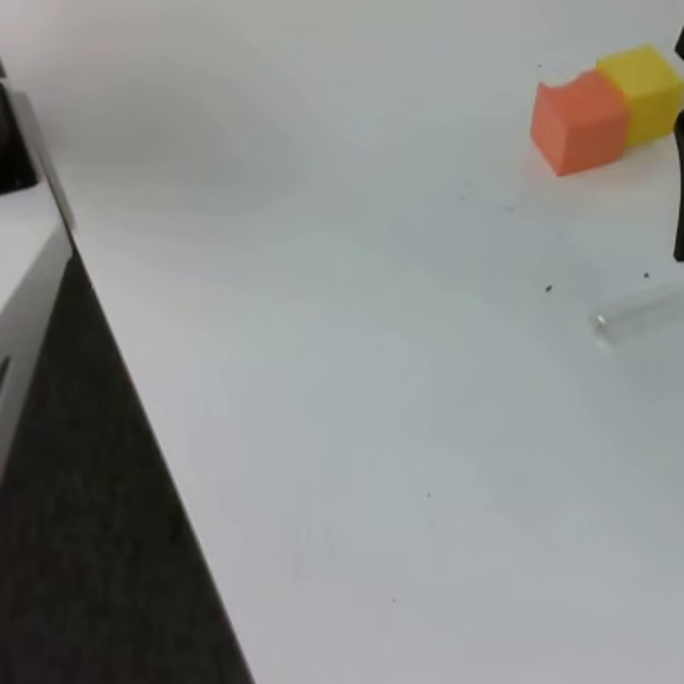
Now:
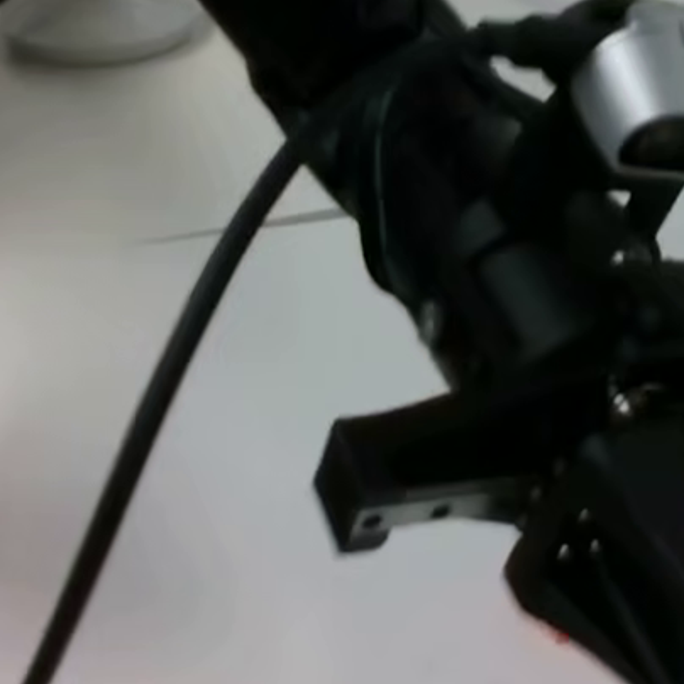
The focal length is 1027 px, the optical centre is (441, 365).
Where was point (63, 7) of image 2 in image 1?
out of view
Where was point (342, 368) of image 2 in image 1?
out of view
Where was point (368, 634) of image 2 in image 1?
[404, 178]
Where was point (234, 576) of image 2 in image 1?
[281, 144]
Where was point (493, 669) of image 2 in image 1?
[510, 195]
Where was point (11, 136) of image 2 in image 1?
out of view
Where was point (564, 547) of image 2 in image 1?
moved
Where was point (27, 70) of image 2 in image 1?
out of view
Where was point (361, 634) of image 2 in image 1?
[398, 179]
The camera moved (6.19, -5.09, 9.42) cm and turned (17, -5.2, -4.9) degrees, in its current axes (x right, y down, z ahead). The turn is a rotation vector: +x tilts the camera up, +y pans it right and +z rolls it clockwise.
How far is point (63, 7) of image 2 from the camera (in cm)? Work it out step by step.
Match in image 1: out of view, so can't triangulate
Estimated depth: about 98.2 cm
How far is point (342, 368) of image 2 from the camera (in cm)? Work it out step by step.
Match in image 1: out of view, so can't triangulate
Estimated depth: about 58.5 cm
